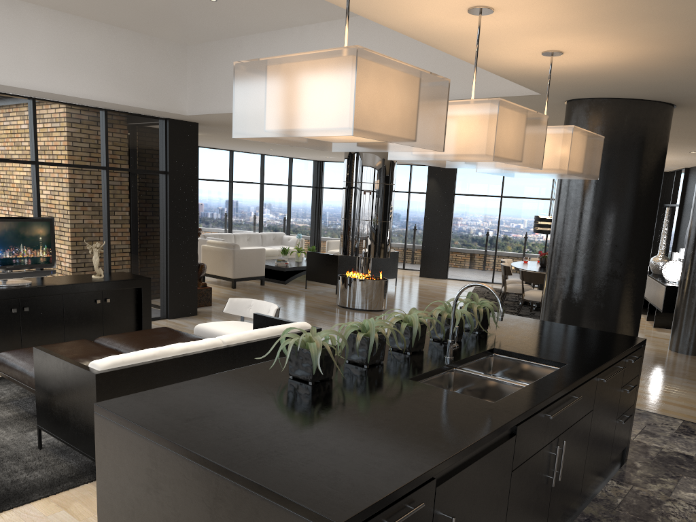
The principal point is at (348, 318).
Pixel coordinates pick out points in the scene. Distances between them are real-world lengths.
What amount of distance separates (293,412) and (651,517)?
2.30 meters

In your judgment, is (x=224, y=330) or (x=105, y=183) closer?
(x=224, y=330)

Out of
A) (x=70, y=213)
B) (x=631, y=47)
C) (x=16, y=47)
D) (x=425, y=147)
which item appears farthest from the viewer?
(x=70, y=213)

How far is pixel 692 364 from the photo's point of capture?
765cm

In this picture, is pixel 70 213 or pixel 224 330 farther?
pixel 70 213

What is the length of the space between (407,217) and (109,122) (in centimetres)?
950

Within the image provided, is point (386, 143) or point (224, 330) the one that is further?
point (224, 330)

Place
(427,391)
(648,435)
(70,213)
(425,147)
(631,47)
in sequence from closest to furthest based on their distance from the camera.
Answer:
(425,147) → (427,391) → (631,47) → (648,435) → (70,213)

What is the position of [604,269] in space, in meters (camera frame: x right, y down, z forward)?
(2.13, -0.41, 4.99)

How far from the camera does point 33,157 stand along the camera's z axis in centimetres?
681

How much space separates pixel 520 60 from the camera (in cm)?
369

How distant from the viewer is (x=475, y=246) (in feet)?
46.9

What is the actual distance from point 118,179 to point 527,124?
20.6 feet

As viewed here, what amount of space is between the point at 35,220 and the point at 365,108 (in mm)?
5821

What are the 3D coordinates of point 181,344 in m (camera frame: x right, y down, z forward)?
(-1.14, 0.18, 4.13)

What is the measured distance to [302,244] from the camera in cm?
1496

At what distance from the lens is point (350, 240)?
32.2ft

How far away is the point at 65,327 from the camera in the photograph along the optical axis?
6.74 metres

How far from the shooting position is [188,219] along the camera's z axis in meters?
8.49

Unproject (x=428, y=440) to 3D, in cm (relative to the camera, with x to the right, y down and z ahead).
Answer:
(27, 41, 204)

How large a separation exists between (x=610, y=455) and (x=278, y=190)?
1280 cm

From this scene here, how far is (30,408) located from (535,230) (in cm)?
818

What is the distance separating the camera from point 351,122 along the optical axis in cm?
179
